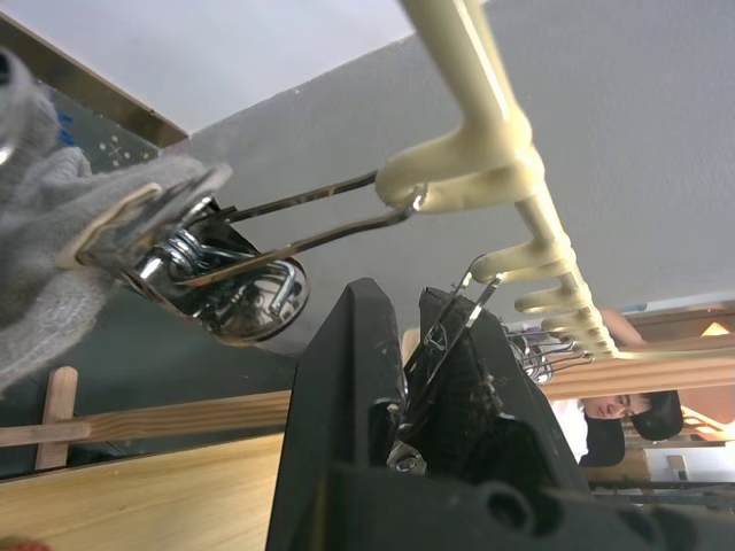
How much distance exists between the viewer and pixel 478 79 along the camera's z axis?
6.6 cm

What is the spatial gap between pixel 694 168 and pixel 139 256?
676 mm

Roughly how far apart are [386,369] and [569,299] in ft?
0.36

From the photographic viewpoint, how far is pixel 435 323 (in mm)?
81

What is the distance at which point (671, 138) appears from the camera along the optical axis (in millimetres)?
573

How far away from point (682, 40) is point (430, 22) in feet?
2.23

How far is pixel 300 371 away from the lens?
7.4 cm

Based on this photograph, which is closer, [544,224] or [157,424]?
[544,224]

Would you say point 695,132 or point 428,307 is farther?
point 695,132

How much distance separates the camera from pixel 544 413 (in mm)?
67

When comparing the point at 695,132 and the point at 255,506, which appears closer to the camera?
the point at 255,506

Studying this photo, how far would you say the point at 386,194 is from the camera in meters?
0.09

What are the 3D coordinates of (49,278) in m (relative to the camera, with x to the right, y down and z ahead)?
(-0.069, 0.000, 0.098)

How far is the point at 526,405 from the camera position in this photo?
67 millimetres

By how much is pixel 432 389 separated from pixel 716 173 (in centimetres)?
65.4

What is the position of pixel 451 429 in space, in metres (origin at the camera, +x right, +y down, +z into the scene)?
(0.014, 0.024, 0.072)

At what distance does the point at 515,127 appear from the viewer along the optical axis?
0.237ft
